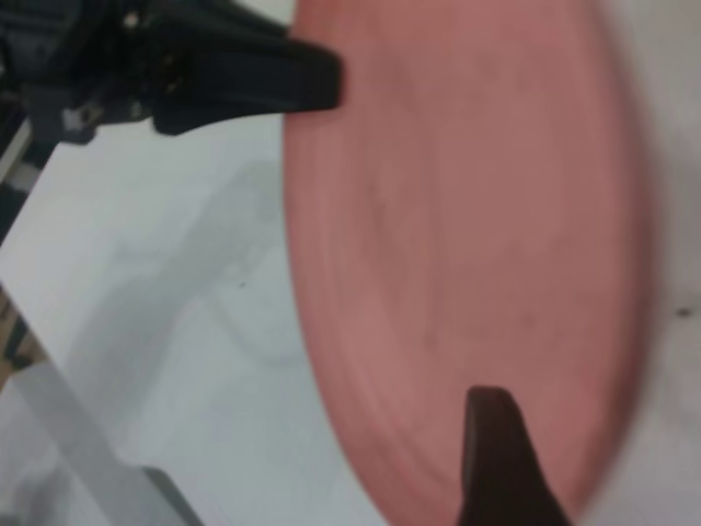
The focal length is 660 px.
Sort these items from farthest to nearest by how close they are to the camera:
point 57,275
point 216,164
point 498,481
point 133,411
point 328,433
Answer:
point 57,275
point 216,164
point 133,411
point 328,433
point 498,481

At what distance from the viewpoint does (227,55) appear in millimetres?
282

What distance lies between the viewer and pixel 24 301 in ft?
2.298

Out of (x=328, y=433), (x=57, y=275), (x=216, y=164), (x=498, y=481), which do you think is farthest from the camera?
(x=57, y=275)

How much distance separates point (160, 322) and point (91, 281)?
134mm

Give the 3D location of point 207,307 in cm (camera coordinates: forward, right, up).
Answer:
(50.2, -10.3, -2.9)

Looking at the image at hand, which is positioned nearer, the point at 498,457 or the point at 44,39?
the point at 498,457

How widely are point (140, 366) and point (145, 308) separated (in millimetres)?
51

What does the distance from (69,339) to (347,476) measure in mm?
357

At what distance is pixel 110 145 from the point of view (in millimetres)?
709

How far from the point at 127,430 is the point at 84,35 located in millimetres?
324

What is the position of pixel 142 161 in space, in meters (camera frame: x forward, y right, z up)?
(0.650, -0.196, 0.104)

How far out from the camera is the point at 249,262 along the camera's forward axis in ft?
1.611

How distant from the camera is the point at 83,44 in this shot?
0.281 meters

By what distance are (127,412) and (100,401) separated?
4.3 centimetres

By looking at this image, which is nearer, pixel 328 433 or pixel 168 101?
pixel 168 101

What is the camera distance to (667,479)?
270 mm

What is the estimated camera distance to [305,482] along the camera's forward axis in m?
0.385

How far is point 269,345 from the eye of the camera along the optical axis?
1.458 feet

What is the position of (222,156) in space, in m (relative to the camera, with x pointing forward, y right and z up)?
(0.564, -0.103, 0.095)

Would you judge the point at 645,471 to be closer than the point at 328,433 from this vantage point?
Yes

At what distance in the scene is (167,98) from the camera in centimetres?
29.5

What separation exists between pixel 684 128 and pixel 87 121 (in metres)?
0.277
